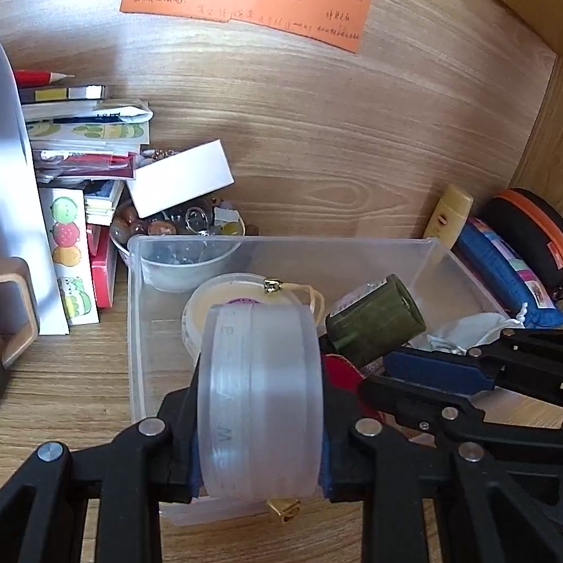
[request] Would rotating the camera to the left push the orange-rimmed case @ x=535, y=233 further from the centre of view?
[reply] yes
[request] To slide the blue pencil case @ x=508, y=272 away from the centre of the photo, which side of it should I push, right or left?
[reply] left
